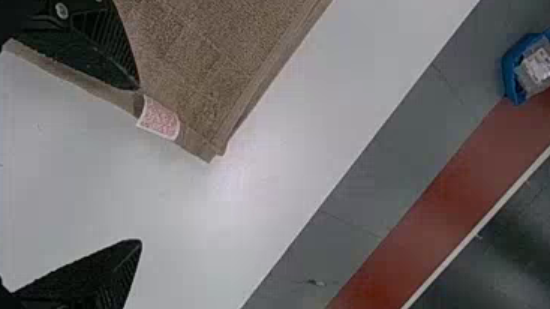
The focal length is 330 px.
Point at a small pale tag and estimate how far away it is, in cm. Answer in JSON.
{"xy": [158, 122], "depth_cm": 20.5}
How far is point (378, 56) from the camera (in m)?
0.290
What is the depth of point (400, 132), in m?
1.545
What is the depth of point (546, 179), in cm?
245.5
